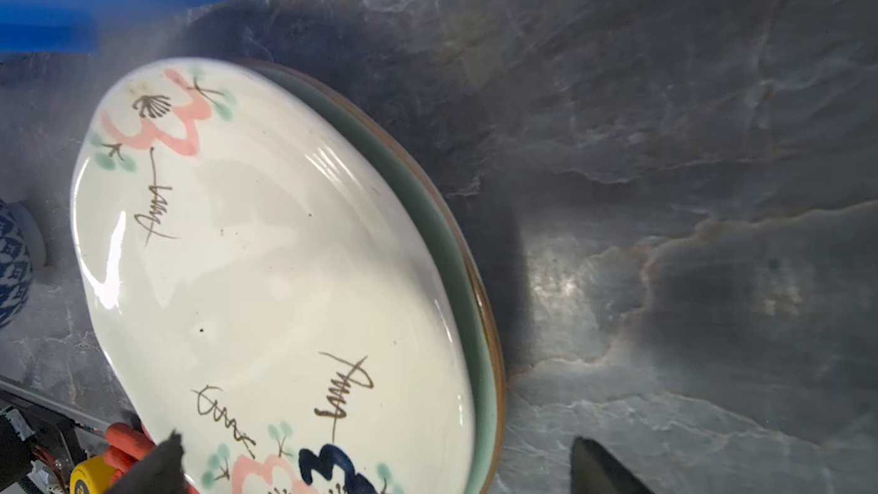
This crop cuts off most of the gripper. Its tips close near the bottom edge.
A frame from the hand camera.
Q1. How far ahead of the fingertips, along the gripper's axis, is the mint green plate at (473, 277)? [m]
A1. approximately 0.034 m

Q2. Gripper-to-mint green plate at (473, 277) alignment offset, please. [m]
A2. 0.027 m to the right; 0.024 m up

